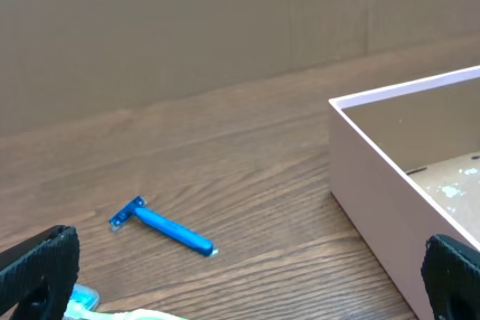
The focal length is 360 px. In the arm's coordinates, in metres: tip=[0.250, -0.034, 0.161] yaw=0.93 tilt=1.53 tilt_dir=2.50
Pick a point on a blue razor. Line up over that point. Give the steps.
Blue razor: at (160, 223)
Going straight down, the gripper lands: below the image
Error right in the image ≈ -0.102 m
Error up in the image ≈ 0.181 m
Image right, in the arm's axes = (cos(yaw), sin(yaw)) = (cos(0.93), sin(0.93)) = (0.598, 0.802)
Image up, in the arm's axes = (-sin(yaw), cos(yaw)) = (-0.802, 0.598)
Move = error right × image right + error up × image up = -0.102 × (0.598, 0.802) + 0.181 × (-0.802, 0.598) = (-0.206, 0.026) m
New position = tip + move = (0.250, -0.034) + (-0.206, 0.026) = (0.044, -0.008) m
Length of the move = √((-0.206)² + 0.026²) = 0.208 m
Lined up before moving (within 0.02 m)? 0.208 ≥ 0.02, so no
